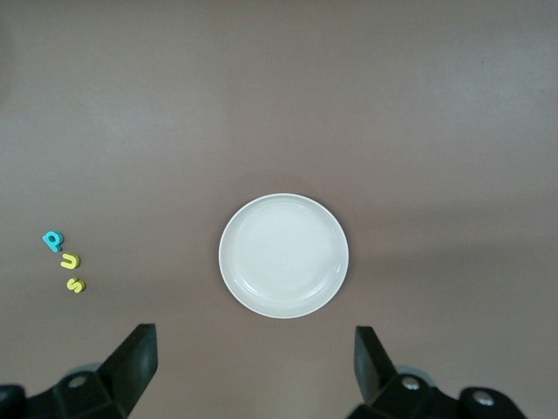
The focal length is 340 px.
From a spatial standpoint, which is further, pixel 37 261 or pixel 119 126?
pixel 37 261

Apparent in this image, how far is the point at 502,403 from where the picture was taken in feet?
0.305

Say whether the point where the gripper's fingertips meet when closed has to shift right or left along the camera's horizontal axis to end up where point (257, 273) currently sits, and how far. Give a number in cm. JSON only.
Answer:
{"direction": "left", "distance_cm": 2.7}

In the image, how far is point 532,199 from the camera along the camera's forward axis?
1.668ft

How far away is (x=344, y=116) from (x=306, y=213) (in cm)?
15.5

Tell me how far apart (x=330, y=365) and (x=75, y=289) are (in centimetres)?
44.2

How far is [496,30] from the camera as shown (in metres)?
0.471

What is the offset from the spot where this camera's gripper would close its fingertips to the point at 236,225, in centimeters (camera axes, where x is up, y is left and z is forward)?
(3.7, 5.7, 35.4)

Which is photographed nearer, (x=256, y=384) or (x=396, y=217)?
(x=396, y=217)

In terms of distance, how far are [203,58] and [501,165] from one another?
470 mm

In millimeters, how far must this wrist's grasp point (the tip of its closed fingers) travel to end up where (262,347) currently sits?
437

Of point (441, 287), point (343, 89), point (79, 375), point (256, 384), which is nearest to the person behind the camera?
point (79, 375)

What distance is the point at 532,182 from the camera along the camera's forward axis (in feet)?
1.655

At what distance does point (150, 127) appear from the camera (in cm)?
50.9

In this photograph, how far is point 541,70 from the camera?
0.478 metres

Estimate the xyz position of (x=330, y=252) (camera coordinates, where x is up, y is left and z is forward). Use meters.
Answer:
(-0.065, -0.077, 0.526)

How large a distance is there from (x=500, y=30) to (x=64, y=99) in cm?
64.3

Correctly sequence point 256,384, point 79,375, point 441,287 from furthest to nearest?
point 256,384
point 441,287
point 79,375

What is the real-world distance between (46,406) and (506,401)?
0.442ft

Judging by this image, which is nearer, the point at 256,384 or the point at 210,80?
the point at 210,80

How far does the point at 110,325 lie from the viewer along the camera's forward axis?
56.8 cm

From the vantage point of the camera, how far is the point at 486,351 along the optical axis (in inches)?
21.67

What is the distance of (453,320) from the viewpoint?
544 millimetres

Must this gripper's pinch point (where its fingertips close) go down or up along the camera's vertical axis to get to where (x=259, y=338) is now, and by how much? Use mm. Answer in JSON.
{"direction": "down", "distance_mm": 153}

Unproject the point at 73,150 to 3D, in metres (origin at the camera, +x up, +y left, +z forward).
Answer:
(0.093, 0.321, 0.518)

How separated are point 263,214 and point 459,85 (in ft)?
1.127

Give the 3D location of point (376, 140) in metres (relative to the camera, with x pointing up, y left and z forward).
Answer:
(0.105, -0.142, 0.502)
